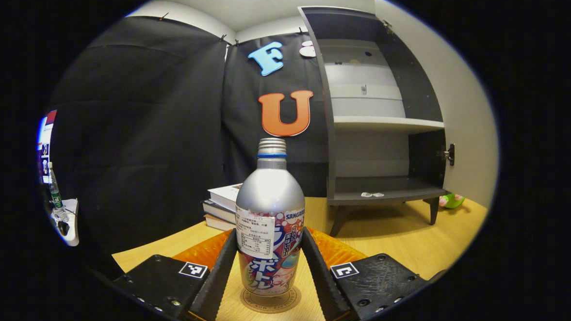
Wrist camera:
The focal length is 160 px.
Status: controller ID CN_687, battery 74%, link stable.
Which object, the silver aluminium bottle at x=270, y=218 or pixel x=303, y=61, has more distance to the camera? pixel x=303, y=61
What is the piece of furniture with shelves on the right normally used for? It is normally used for storing things.
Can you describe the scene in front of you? I see a silver bottle with a colourful label standing between my gripper's jaws on a wooden surface. Behind it are a small stack of books and a dark grey cabinet with its door open. Black fabric hangs at the back, with a blue letter F and an orange letter U on it.
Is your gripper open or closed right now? Open, around the bottle.
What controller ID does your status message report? CN_687
